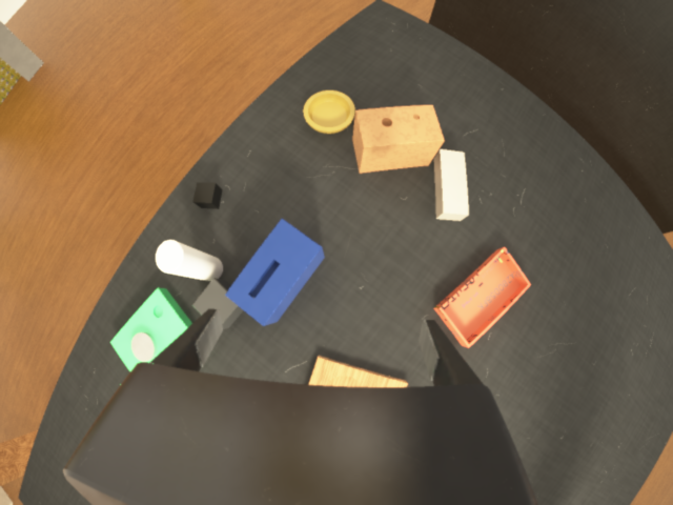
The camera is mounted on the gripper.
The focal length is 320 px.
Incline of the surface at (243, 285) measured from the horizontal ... 0 degrees
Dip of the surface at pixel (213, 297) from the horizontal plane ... 0 degrees
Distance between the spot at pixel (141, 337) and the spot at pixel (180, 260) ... 123mm
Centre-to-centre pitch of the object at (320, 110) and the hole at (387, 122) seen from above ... 67mm
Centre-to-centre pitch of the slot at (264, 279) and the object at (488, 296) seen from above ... 203mm
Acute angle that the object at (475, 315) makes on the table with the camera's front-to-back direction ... 51 degrees
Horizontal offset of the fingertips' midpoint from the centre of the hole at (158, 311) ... 167mm
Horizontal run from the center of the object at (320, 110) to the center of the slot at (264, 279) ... 187mm
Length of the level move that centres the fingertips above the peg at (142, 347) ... 186mm
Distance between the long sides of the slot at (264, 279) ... 6mm
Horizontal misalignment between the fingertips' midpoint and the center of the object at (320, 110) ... 211mm
